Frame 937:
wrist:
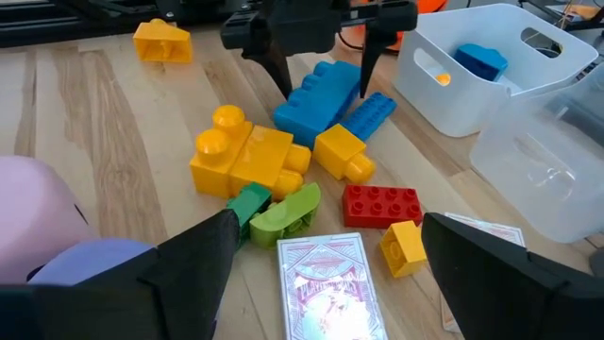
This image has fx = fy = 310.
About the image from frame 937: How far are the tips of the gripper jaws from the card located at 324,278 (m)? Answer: 0.123
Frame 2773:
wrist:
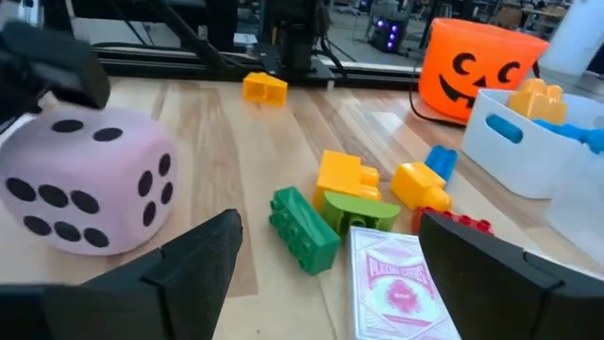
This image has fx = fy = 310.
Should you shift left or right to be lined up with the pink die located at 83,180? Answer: left
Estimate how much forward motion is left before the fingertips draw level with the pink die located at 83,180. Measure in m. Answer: 0.064
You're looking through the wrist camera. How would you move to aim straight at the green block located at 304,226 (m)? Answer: 0.009 left and 0.058 down
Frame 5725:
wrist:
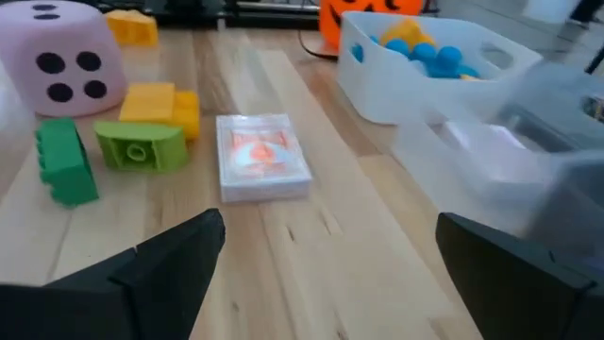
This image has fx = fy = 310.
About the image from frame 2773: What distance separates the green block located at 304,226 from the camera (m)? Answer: 0.219
